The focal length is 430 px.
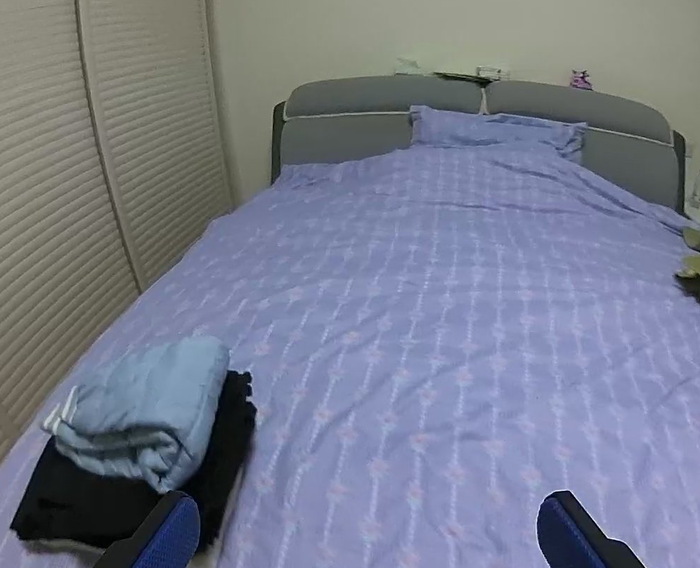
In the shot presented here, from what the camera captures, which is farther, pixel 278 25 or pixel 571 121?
pixel 278 25

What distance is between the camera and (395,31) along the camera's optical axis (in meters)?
1.84

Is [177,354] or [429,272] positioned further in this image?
[429,272]

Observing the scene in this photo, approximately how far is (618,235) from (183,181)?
1.86 m

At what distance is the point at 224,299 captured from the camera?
91.5cm

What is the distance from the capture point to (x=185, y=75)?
74.27 inches

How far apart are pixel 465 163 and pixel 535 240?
477 mm

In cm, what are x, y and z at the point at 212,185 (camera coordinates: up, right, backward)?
(55.9, -74.5, -225.8)

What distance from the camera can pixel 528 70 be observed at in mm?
1759

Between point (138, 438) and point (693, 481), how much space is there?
2.390 ft

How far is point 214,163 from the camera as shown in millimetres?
2251

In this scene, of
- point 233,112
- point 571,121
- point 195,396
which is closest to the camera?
point 195,396

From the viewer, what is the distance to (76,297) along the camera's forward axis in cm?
138.2

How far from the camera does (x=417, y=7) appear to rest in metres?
1.75

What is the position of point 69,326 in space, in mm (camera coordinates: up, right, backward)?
(-108, -1028, -1342)

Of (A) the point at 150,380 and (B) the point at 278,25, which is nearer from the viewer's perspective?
(A) the point at 150,380

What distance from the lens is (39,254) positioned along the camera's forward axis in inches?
47.13

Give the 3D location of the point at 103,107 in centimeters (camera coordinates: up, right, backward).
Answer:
(74.1, -95.8, -141.2)

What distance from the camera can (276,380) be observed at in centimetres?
67.6

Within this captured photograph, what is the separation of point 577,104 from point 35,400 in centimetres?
239.1

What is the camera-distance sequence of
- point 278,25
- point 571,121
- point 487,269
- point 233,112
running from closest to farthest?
point 487,269 → point 571,121 → point 278,25 → point 233,112

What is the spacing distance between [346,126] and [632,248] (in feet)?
4.12

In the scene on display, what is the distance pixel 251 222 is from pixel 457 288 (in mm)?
742
